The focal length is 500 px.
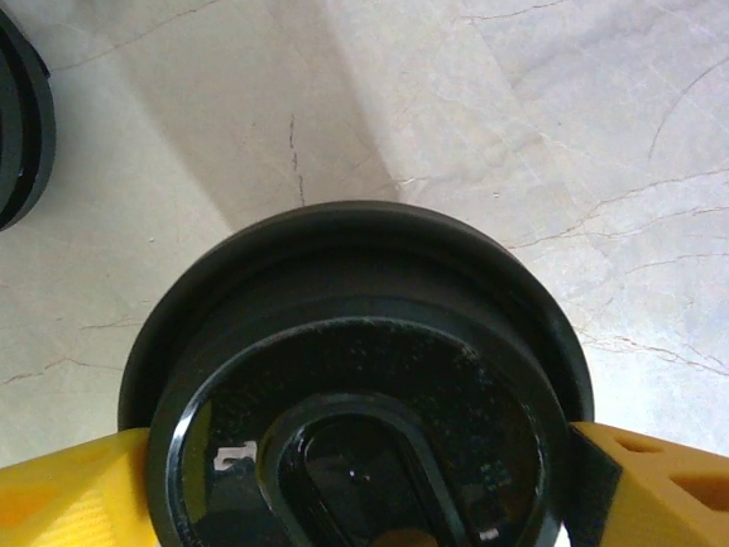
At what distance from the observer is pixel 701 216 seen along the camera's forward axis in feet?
0.649

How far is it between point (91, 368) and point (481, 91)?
0.191 metres

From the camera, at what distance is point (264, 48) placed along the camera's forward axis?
0.174 meters

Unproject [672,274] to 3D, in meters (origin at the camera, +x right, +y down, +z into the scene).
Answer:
(0.126, 0.001, 0.204)

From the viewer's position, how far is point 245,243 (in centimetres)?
8.7

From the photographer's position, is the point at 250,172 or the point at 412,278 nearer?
the point at 412,278

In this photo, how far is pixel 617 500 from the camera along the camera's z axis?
2.90 inches

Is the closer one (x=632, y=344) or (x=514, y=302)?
(x=514, y=302)

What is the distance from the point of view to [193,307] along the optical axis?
0.297 feet

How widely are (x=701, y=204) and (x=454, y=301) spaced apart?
0.171m

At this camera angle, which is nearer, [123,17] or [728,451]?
[123,17]

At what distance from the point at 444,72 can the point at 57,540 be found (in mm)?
172

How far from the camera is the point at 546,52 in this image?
7.03 inches

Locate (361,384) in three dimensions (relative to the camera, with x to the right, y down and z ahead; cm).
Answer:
(0.0, 1.8, 7.9)

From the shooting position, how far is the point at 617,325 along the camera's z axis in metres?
0.209

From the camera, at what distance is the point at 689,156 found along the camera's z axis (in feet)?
0.626

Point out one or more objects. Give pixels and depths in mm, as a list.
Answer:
- glossy black round lid (360, 417): 81 mm

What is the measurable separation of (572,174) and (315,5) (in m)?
0.114
